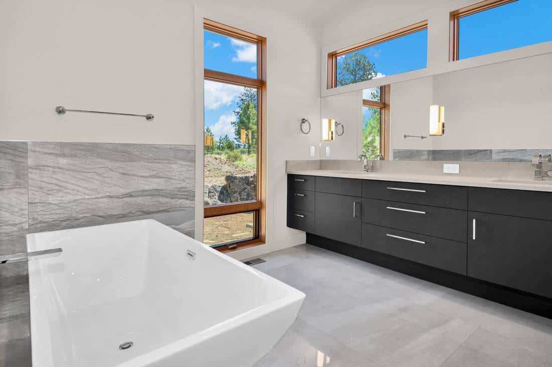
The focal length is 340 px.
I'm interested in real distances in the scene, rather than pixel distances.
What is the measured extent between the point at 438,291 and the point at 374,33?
2.55 meters

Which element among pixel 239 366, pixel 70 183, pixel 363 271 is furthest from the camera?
pixel 363 271

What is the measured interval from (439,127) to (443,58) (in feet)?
1.95

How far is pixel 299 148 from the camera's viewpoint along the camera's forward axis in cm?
394

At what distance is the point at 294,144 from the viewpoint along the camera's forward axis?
388cm

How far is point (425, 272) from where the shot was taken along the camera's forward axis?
2.87 metres

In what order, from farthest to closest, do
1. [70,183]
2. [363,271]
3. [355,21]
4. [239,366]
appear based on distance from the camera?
[355,21]
[363,271]
[70,183]
[239,366]

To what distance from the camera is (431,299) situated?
250 cm

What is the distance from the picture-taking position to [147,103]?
278 centimetres

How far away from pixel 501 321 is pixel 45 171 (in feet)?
10.4

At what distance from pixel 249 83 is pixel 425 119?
5.72 ft

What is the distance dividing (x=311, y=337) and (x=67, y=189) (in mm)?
1954

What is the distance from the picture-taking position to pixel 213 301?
1698mm

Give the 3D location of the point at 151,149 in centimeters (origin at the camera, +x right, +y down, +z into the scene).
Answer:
(-102, -28, 280)

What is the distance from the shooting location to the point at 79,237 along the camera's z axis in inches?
88.8

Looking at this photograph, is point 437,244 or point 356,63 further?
point 356,63

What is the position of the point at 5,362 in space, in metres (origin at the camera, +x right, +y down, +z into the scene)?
(-1.41, 0.94, 1.78)

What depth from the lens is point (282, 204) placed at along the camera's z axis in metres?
3.87

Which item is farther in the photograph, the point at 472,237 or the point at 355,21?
the point at 355,21

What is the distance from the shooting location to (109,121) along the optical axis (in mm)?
2596

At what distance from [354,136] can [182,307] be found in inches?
103

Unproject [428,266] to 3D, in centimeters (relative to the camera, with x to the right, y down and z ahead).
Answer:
(127, 69, 283)

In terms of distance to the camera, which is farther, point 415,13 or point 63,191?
point 415,13
